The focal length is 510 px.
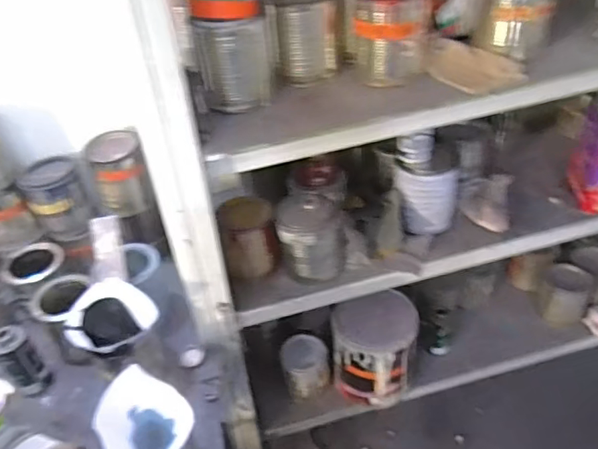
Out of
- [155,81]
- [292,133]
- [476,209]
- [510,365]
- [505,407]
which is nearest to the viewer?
[155,81]

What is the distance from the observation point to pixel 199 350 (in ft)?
2.63

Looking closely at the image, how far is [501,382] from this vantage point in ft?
5.30

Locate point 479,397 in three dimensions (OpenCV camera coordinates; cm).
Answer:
(57.3, 55.0, 161.6)

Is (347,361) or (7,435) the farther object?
(347,361)

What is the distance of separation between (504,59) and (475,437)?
45.80 inches

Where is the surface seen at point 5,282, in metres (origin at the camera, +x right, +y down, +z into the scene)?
(-0.502, 0.099, 0.848)

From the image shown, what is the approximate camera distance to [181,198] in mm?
637

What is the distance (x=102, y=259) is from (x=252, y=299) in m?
0.26

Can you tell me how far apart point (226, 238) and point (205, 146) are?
173mm

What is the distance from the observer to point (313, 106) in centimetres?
66.9

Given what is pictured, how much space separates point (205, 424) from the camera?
730 millimetres

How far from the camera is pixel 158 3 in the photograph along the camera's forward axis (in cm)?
50.9

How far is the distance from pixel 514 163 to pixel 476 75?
0.40 meters

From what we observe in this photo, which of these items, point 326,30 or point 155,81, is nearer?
point 155,81

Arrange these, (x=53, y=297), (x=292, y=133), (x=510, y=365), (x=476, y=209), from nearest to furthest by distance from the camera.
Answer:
(x=292, y=133), (x=53, y=297), (x=476, y=209), (x=510, y=365)

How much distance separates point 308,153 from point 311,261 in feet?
0.68

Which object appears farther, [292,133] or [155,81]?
[292,133]

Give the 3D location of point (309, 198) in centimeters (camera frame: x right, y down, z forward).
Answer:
(1.5, -4.1, 79.6)

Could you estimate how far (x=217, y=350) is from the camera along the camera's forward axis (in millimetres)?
804

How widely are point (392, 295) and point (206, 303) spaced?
42.2 cm

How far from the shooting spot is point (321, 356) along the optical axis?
41.10 inches

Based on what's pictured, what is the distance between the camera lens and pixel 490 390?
1.62 meters
